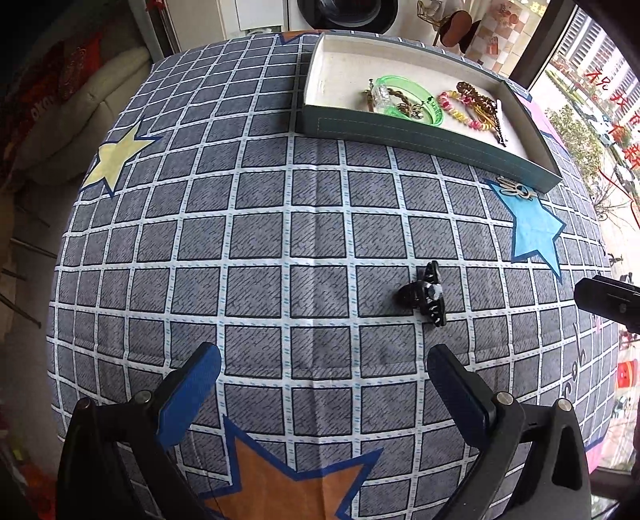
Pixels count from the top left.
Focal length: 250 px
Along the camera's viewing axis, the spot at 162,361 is 13.8 centimeters out.
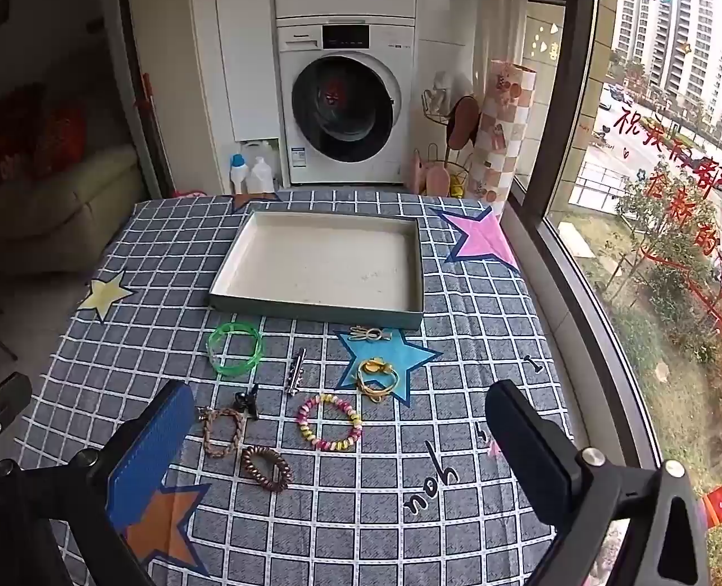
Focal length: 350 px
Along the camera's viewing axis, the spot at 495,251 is 56.9 centimeters out.
